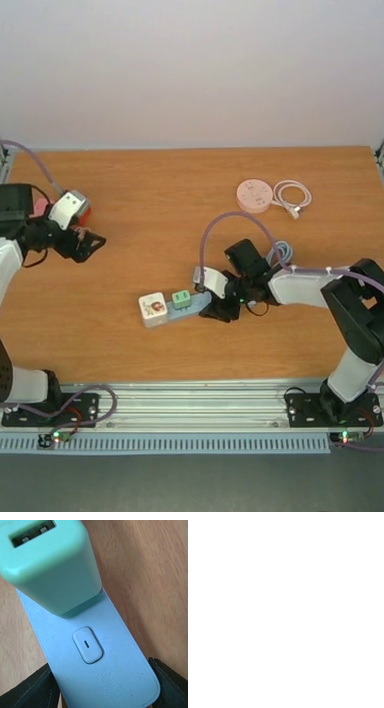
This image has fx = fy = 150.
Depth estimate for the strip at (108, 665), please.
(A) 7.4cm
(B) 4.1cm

(A) 7.4cm

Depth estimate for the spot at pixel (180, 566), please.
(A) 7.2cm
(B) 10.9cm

(B) 10.9cm

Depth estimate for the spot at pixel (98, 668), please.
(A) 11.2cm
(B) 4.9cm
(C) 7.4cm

(C) 7.4cm

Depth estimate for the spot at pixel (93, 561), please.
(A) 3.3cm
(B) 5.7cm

(B) 5.7cm

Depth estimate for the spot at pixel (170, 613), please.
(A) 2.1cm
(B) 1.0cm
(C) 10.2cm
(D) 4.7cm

(C) 10.2cm

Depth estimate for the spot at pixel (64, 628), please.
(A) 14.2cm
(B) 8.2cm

(B) 8.2cm

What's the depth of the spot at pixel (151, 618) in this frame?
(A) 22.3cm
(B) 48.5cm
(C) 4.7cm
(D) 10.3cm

(D) 10.3cm

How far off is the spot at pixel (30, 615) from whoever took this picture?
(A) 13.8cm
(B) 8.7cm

(B) 8.7cm

